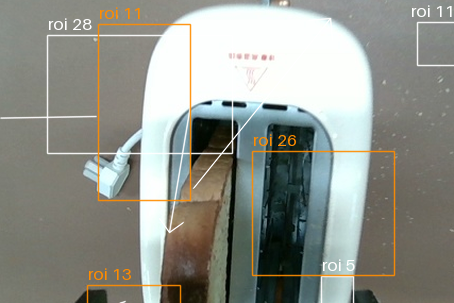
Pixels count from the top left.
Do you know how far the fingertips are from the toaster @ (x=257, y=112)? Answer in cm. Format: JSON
{"result_cm": 9.8}
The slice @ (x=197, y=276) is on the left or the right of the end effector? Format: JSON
{"result": "left"}
